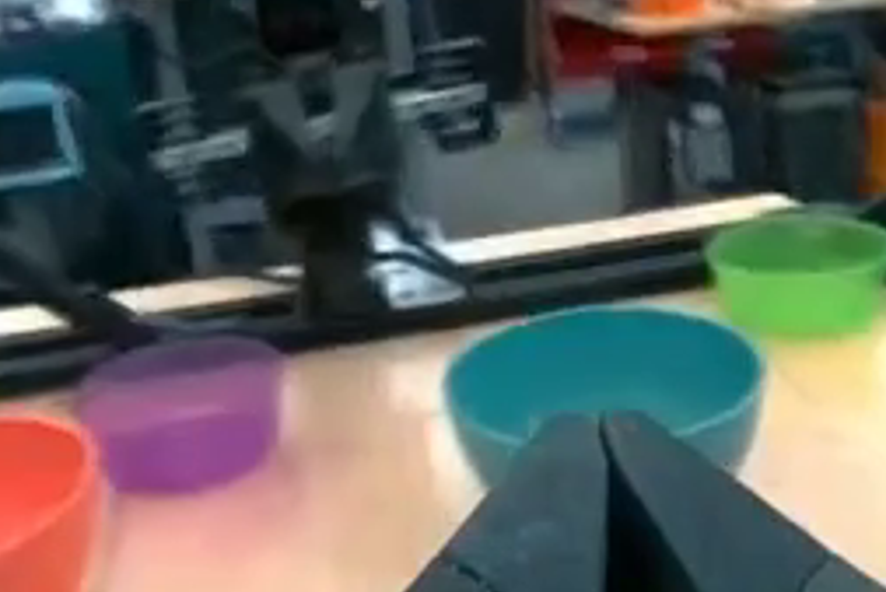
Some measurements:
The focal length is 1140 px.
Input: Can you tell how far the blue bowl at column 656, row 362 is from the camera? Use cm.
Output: 56.5 centimetres.
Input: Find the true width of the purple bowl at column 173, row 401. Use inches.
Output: 4.0 inches.
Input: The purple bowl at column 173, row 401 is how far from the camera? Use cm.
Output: 59.2 centimetres.
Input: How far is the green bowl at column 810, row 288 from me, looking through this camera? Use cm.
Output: 67.7 centimetres.
